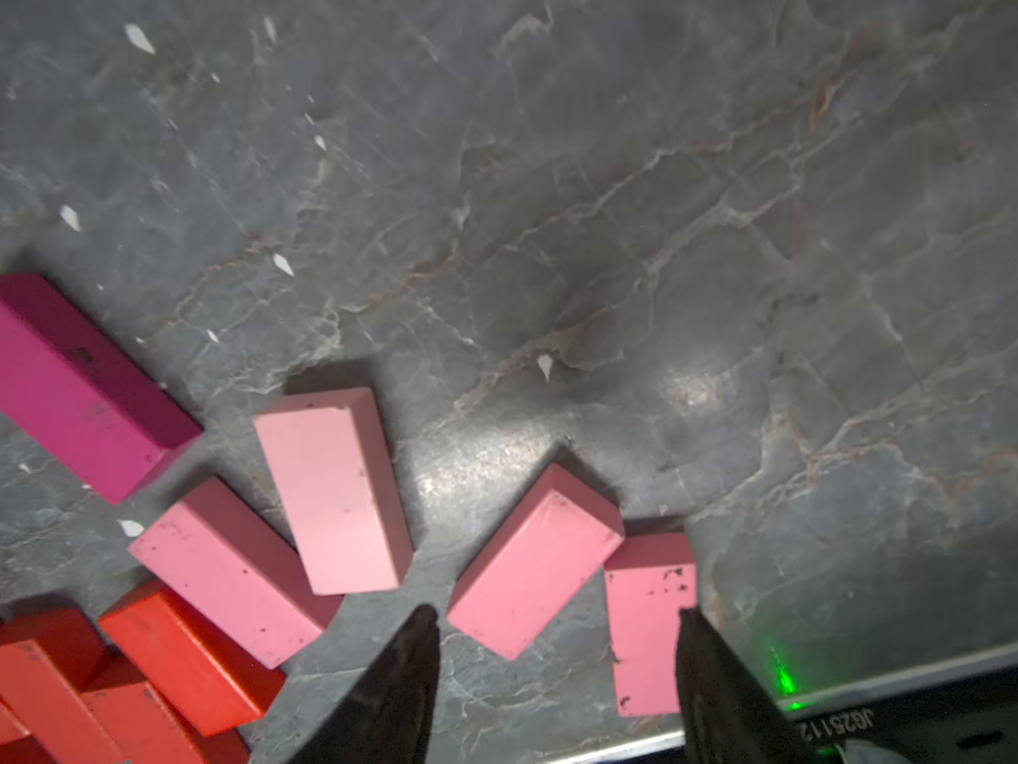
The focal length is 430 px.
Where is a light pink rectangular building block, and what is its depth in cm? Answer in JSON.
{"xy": [651, 566], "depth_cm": 13.3}
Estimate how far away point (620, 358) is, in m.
0.127
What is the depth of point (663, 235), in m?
0.117
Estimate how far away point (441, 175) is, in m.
0.113
